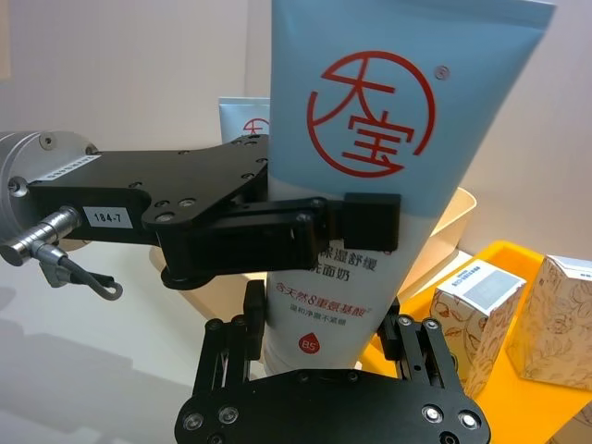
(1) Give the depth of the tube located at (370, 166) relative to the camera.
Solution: 109 mm.
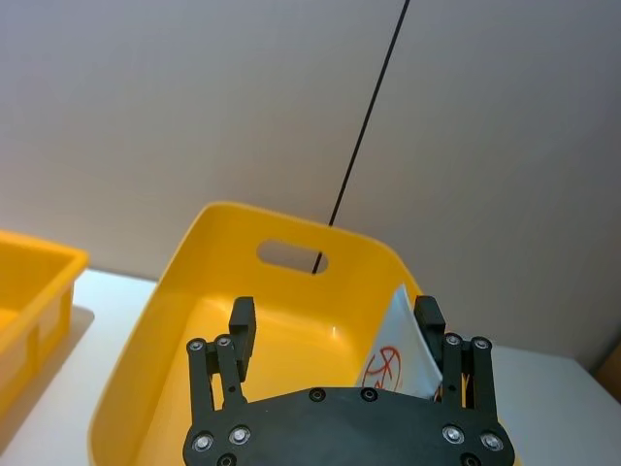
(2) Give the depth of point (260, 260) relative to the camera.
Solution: 416 mm.
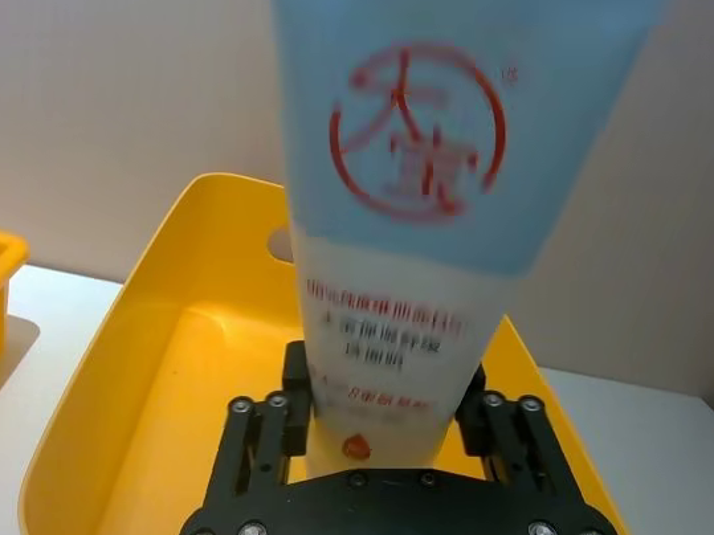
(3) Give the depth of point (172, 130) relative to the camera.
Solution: 364 mm.
